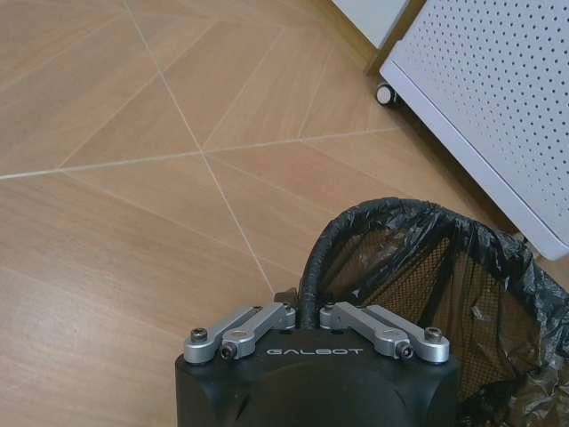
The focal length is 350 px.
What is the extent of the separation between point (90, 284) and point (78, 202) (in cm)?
11.4

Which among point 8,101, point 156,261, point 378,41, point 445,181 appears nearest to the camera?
point 156,261

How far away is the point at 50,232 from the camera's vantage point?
15.99 inches

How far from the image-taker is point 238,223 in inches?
20.15

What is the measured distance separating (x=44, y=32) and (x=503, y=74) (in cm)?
81.0

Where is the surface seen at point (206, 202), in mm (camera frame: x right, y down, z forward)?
(-116, -25, 513)

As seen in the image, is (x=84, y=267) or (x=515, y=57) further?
(x=515, y=57)

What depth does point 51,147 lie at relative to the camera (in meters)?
0.469

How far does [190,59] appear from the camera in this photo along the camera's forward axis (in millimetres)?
696

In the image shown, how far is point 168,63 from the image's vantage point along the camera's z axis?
663 millimetres

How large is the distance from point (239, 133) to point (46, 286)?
37.7 centimetres

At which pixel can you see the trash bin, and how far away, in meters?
(428, 267), 0.256 meters

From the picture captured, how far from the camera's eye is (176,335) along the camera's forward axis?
1.293 feet

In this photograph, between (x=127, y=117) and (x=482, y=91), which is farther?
(x=482, y=91)

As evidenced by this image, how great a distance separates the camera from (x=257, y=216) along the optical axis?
0.533 meters

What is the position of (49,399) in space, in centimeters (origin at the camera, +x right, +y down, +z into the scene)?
(-21.9, 16.7, 32.2)

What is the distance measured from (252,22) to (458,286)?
85.5cm

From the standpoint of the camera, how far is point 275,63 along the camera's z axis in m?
0.804
